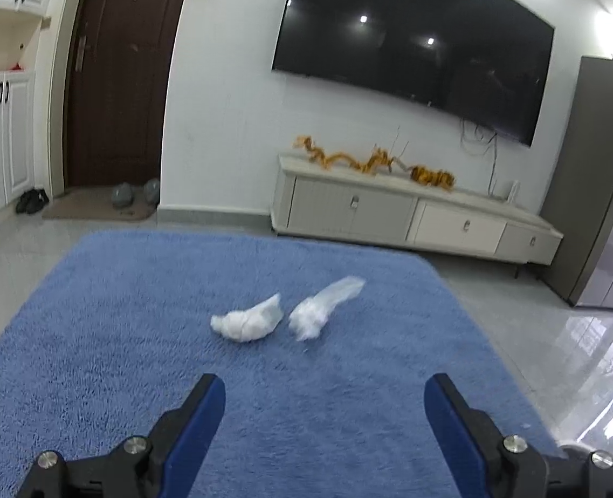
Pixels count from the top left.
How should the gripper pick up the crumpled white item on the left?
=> Pinch it gently
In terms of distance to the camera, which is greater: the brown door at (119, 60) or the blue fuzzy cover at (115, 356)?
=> the brown door
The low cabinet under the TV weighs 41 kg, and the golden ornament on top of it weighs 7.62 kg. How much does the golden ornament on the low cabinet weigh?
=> 7.62 kg
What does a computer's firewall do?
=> Filters network traffic
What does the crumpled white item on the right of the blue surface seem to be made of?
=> Thin paper or plastic
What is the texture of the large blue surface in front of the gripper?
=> Fuzzy
